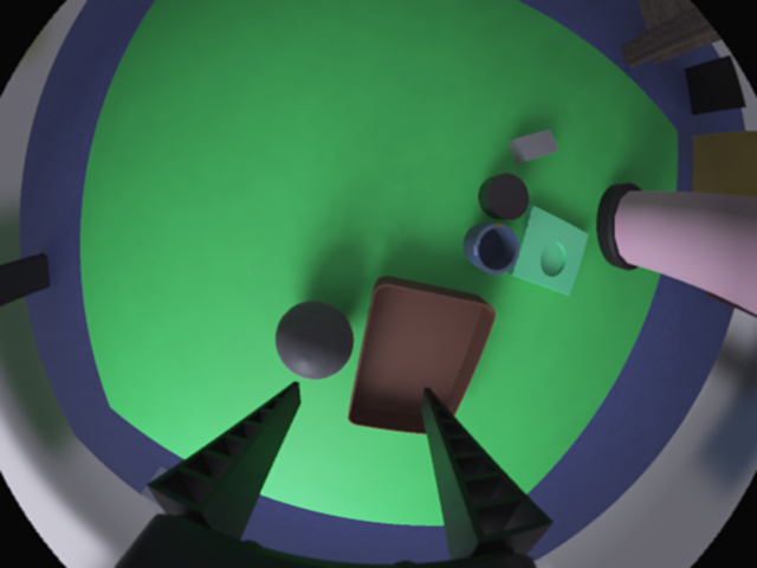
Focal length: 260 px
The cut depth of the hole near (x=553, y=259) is 6 millimeters.
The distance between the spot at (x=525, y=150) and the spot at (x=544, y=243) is 77 millimeters.
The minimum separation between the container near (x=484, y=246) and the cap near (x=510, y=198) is 5 millimeters.
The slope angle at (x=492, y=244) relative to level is 0°.
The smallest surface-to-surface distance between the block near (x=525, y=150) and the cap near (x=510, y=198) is 18 millimeters.
